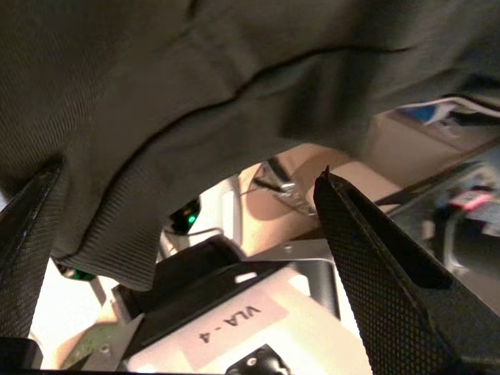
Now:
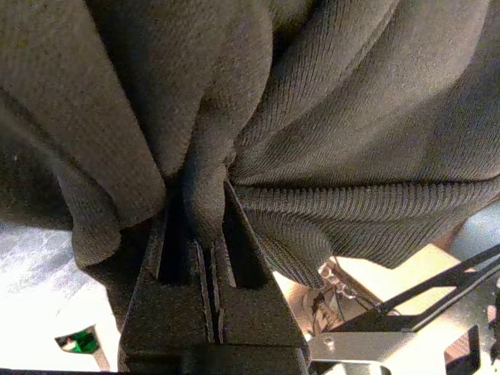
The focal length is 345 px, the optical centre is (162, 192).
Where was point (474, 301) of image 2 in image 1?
[413, 216]
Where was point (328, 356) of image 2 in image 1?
[285, 255]
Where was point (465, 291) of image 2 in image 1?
[406, 207]
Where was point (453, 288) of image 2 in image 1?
[397, 205]
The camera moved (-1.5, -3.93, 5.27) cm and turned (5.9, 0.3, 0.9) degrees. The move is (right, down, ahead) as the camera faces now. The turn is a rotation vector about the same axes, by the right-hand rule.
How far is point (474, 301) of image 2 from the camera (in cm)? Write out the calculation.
Match in image 1: (413, 216)
Lens distortion: too large to triangulate
Depth by eye ~ 30.1 cm
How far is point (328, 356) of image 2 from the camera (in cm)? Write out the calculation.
Match in image 1: (285, 255)
Lens distortion: small
Without the rotation = (285, 255) rotated by (-5.9, -0.3, -0.9) degrees = (287, 290)
Parallax in y = 290 - 356 = -66 px
Pixels from centre = 290 - 192 = 98 px
Depth = (focal length * move down - pixels from centre * move ahead) / parallax = (345 * (-3.93) - 98 * 5.27) / (-66) = (-1355.85 - 516.46) / (-66) = -1872.31 / (-66) = 28.4 cm
